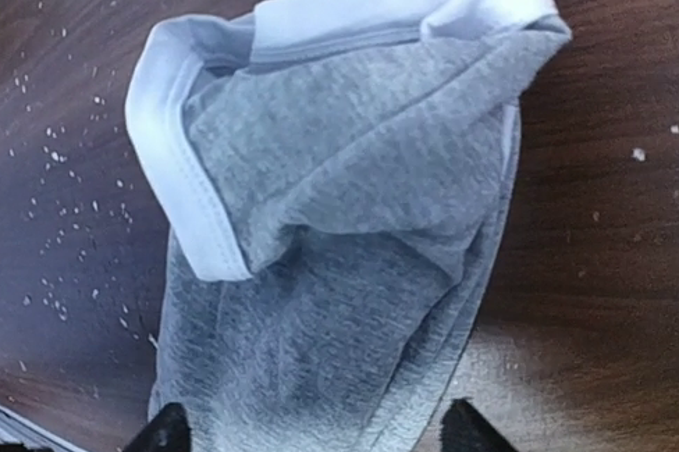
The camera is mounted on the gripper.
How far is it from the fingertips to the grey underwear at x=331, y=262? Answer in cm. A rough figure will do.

4

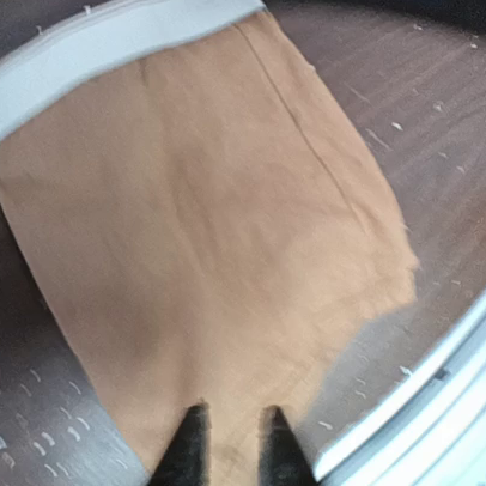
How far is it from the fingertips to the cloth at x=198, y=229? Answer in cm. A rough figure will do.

11

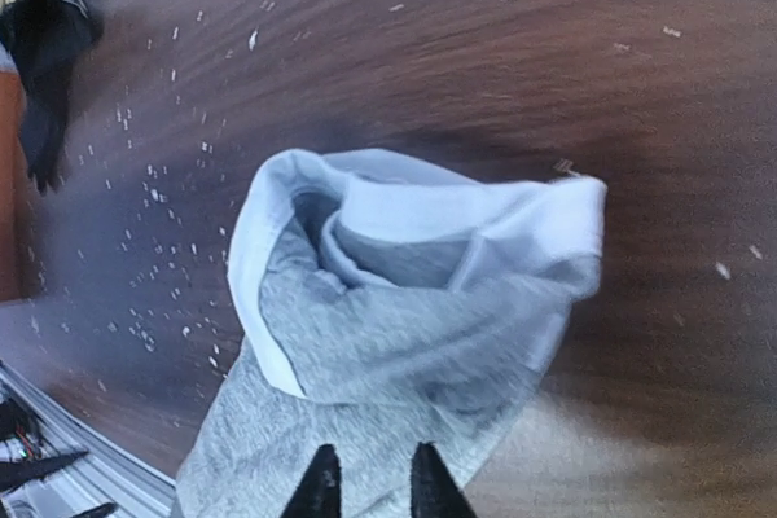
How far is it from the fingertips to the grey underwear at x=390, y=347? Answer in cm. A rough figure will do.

3

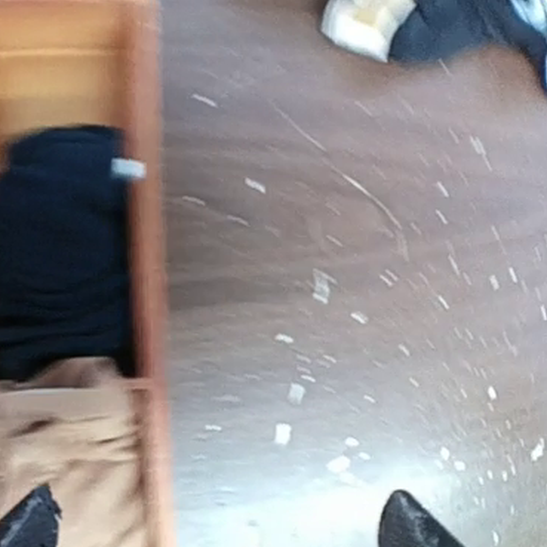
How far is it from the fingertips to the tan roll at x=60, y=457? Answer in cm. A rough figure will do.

10

